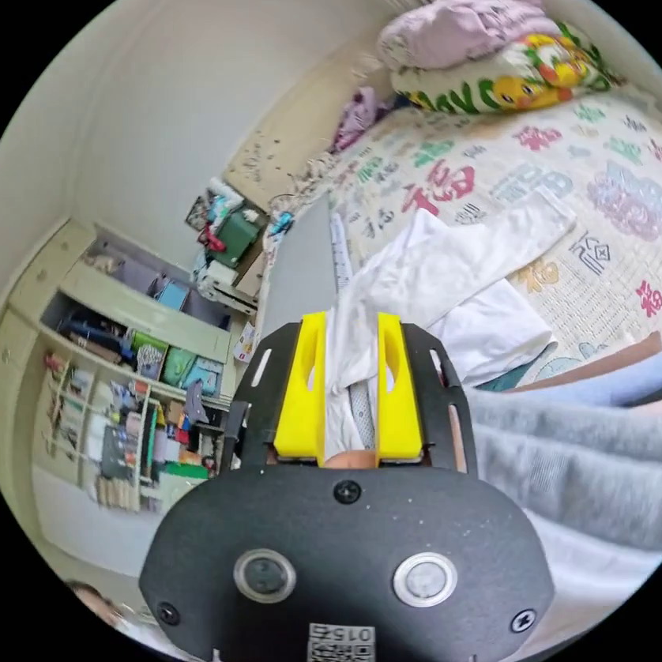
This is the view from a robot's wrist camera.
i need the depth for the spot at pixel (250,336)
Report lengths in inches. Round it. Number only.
86
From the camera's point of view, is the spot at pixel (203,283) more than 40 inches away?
yes
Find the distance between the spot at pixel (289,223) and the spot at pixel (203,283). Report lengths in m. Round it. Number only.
1.09
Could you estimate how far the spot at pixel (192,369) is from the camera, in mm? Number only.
2230
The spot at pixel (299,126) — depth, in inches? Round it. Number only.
53
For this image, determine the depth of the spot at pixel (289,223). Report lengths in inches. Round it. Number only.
55
